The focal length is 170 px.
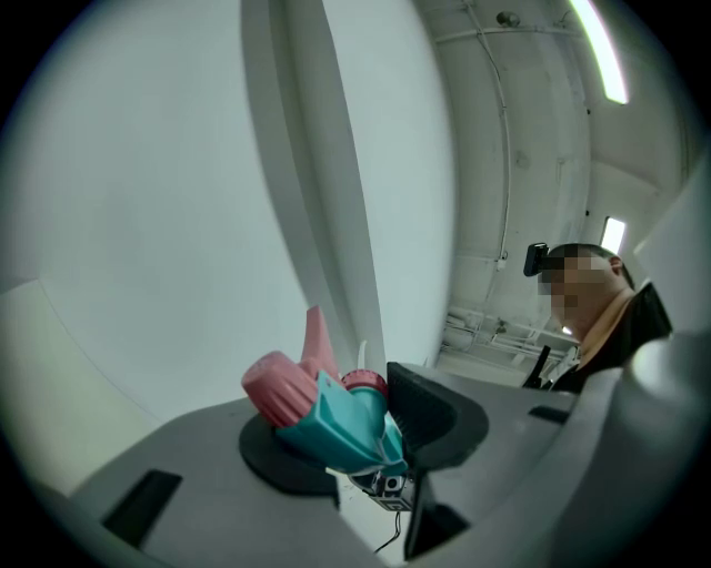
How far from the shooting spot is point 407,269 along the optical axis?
69.6cm

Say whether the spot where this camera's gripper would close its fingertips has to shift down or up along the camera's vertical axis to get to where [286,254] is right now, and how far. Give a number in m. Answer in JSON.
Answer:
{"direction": "up", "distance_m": 0.133}

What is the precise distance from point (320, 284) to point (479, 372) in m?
2.941

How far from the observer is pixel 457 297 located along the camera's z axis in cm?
211.7

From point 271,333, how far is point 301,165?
0.496 metres

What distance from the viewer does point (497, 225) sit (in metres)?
1.396

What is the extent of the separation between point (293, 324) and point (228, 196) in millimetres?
402

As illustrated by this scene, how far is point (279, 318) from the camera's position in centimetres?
46.8

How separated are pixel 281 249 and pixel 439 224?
3.112ft

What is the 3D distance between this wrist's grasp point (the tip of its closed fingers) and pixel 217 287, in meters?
0.399

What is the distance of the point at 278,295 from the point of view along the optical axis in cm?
45.2

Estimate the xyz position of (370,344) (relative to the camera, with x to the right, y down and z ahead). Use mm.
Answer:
(48, 285, 750)

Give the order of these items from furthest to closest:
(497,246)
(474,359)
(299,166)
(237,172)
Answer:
1. (474,359)
2. (497,246)
3. (299,166)
4. (237,172)

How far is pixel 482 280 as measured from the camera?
5.828 ft

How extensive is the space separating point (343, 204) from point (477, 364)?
3.093 m

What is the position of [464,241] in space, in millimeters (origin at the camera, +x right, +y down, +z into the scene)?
(1189, -475, 1702)

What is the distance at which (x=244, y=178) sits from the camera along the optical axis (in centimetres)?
30.9

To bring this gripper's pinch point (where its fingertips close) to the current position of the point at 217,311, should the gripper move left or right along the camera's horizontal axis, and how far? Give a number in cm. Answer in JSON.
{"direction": "left", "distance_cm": 34.7}

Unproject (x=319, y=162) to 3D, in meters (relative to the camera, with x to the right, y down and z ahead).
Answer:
(-0.116, -0.347, 0.415)

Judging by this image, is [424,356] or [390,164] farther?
[424,356]

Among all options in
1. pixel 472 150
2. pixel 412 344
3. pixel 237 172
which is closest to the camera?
pixel 237 172

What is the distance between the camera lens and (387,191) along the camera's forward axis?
46.6cm

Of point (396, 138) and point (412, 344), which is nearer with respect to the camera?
point (396, 138)

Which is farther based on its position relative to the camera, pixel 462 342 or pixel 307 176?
pixel 462 342

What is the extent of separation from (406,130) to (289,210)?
514 millimetres

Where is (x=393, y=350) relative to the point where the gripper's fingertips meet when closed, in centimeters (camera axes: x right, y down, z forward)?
(15.8, 27.6, 67.5)

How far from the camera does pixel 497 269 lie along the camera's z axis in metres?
1.443
